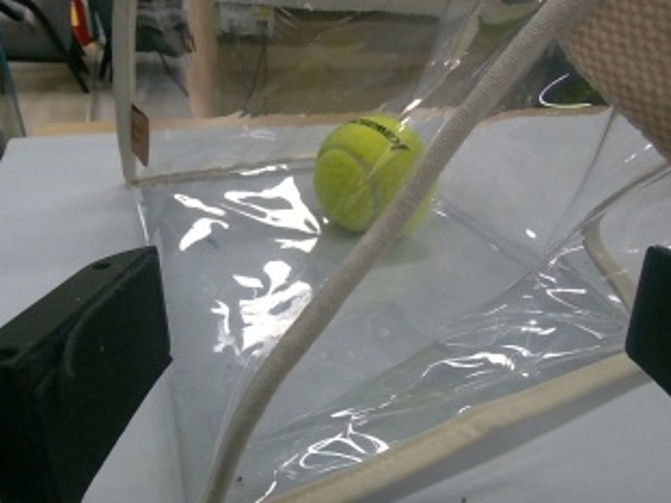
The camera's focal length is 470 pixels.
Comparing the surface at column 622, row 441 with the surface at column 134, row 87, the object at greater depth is the surface at column 134, row 87.
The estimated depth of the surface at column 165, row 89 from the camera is twelve inches.
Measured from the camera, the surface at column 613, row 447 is seven inches away.
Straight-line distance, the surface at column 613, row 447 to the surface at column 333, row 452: four inches.
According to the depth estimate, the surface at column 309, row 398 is seven inches from the camera.
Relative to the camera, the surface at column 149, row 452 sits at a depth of six inches.
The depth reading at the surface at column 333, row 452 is six inches.
